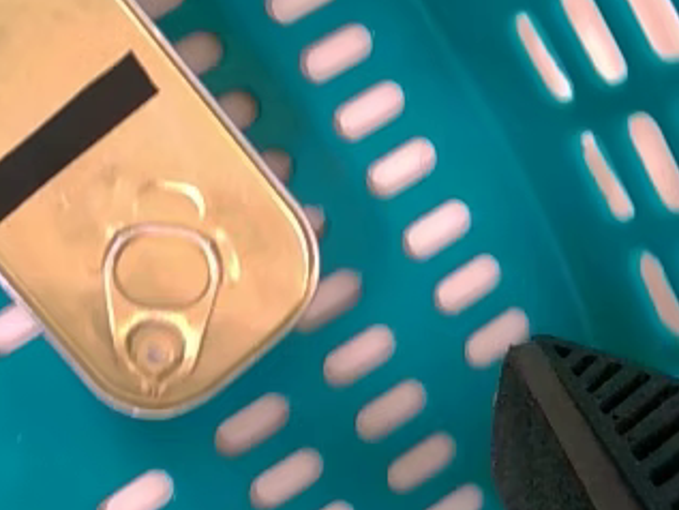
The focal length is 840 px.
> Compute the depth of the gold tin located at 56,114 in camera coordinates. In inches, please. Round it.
6 in
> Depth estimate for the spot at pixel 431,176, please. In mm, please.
238 mm
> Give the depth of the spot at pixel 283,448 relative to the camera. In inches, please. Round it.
9 in
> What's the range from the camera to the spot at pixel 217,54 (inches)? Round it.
9 in
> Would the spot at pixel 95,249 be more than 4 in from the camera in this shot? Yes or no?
Yes
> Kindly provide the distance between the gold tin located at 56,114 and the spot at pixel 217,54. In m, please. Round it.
0.07 m
